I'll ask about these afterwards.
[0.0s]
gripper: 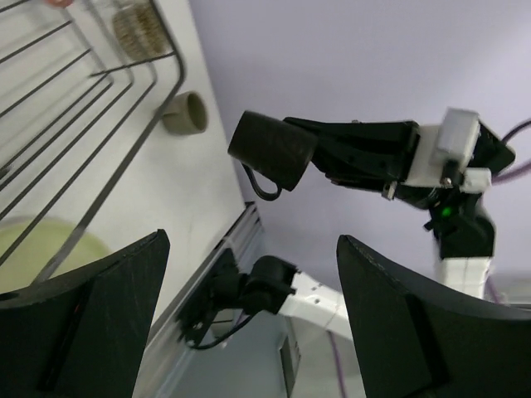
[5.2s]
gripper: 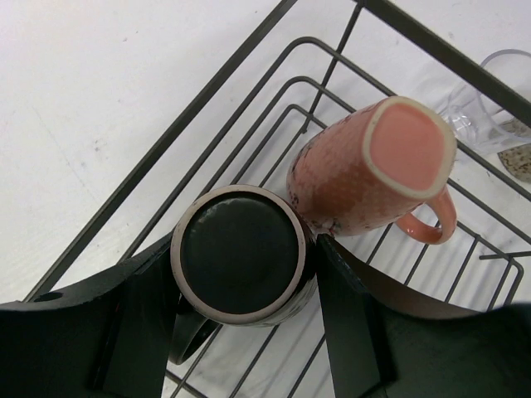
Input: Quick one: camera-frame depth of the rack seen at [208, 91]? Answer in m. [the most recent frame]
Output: 0.13 meters.
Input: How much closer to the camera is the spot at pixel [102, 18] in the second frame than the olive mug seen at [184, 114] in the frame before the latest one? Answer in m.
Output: 0.23 meters.
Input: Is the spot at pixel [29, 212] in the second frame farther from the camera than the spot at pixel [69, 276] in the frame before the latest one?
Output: Yes.
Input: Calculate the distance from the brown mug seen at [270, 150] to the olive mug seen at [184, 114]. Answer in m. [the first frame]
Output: 0.22 meters.
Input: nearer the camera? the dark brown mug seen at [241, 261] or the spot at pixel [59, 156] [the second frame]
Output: The dark brown mug seen at [241, 261].
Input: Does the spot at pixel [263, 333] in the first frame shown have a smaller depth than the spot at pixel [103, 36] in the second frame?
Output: No.
